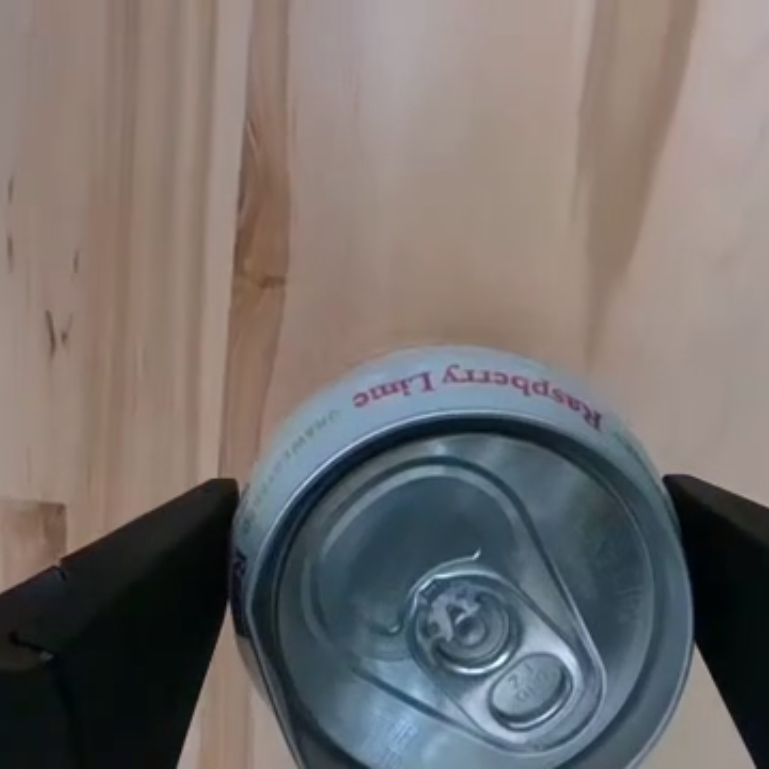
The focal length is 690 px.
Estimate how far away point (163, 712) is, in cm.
7.9
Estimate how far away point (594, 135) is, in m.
0.188
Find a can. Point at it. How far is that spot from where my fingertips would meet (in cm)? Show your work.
Where the fingertips would meet: pixel (455, 511), depth ≈ 11.0 cm
Can: pixel (460, 584), depth ≈ 8.8 cm
Forward = object depth − fingertip depth = 8.8 − 11.0 = -2.2 cm
Right of the fingertips ≈ -0.1 cm
Down from the fingertips ≈ 0.6 cm
Distance = √(forward² + right² + down²) = √((-2.2)² + (-0.1)² + 0.6²) = 2.3 cm
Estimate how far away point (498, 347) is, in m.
0.194
